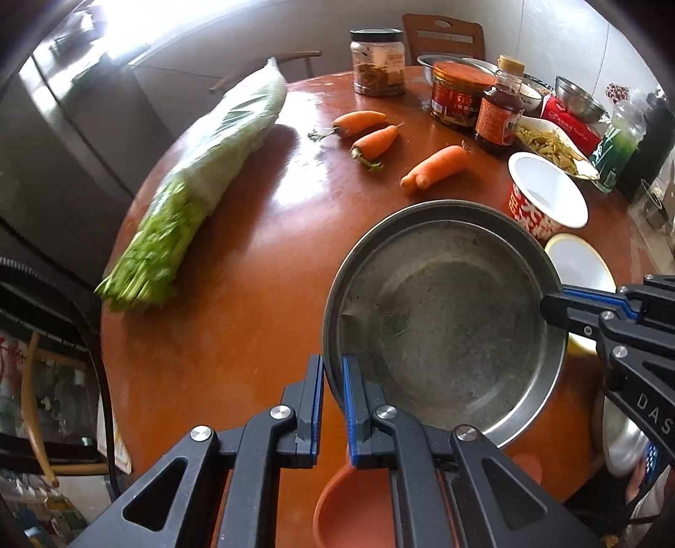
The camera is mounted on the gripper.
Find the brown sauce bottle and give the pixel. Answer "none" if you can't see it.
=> (500,110)
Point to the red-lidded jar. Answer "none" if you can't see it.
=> (458,95)
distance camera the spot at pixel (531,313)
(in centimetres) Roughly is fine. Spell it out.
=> Twelve centimetres.
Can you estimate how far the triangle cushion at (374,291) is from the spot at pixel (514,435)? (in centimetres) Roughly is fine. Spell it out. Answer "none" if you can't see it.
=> none
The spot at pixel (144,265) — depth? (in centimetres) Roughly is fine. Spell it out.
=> Twenty centimetres.
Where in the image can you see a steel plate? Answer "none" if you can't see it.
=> (447,321)
